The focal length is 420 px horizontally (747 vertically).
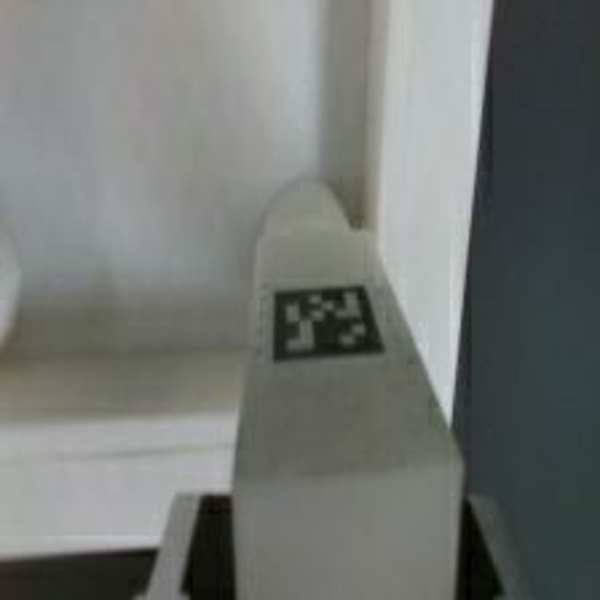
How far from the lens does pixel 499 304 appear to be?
0.162m

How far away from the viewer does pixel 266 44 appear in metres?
0.135

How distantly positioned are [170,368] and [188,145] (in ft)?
0.143

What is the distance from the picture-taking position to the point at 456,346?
0.133m

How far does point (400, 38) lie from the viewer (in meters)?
0.112

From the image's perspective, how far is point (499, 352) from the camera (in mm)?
167

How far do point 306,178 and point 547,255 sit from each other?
0.093m

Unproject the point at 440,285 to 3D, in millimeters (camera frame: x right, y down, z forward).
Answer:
(41, -2, 128)

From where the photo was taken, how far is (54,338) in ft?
0.492

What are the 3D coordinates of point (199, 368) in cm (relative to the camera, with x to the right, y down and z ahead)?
(-3.6, 1.4, 14.7)

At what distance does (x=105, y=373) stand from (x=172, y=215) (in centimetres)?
3.8

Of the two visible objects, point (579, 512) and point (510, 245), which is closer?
point (510, 245)

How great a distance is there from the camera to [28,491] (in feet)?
0.436

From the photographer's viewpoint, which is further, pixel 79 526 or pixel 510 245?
pixel 510 245

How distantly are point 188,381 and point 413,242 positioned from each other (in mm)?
77

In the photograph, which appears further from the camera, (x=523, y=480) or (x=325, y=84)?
(x=523, y=480)

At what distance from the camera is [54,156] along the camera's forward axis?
138 mm
